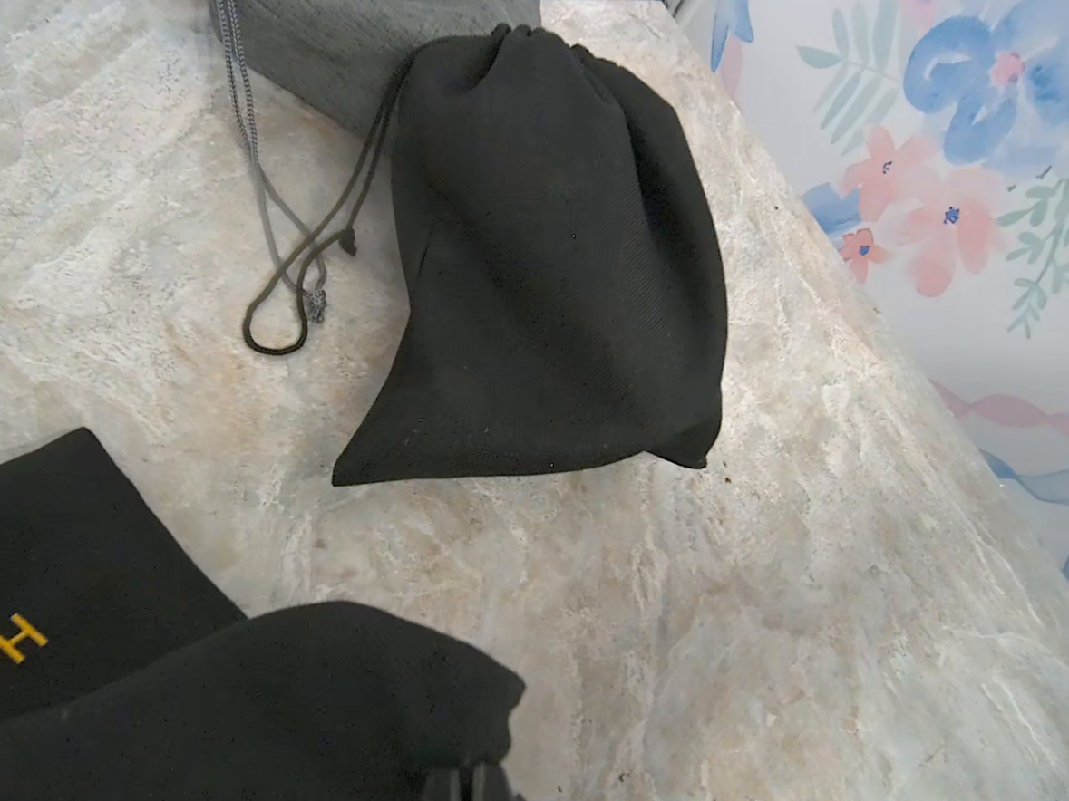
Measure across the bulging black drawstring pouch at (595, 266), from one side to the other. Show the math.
True size ≈ 14.0 cm
Opposite edges: (401, 254), (723, 275)
Size in the image = sqrt((723 - 401)^2 + (275 - 254)^2) = 323 px
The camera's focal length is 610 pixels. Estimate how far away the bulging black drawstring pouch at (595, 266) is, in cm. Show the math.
Distance from the camera = focal length * true size / size in the image = 610 * 14.0 / 323 = 26.4 cm
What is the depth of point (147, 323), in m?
0.279
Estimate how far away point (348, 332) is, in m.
0.316
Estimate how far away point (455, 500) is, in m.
0.302
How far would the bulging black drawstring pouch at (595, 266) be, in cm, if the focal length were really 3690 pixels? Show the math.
Distance from the camera = focal length * true size / size in the image = 3690 * 14.0 / 323 = 159.9 cm
